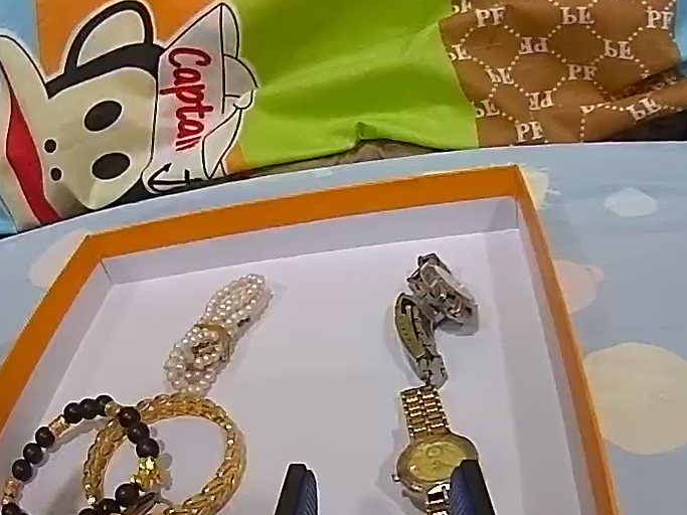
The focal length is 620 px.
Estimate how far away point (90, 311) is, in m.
0.272
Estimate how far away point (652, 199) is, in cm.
26.5
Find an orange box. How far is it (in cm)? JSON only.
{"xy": [314, 383], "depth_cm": 21.8}
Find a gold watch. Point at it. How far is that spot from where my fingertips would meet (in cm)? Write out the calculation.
Where the fingertips would meet: pixel (388, 503), depth ≈ 12.9 cm
Gold watch: pixel (431, 456), depth ≈ 17.0 cm
Forward = object depth - fingertip depth = 17.0 - 12.9 = 4.1 cm
Right of the fingertips ≈ 1.2 cm
Down from the fingertips ≈ -0.2 cm
Straight-line distance = √(forward² + right² + down²) = √(4.1² + 1.2² + (-0.2)²) = 4.3 cm
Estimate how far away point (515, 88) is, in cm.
34.3
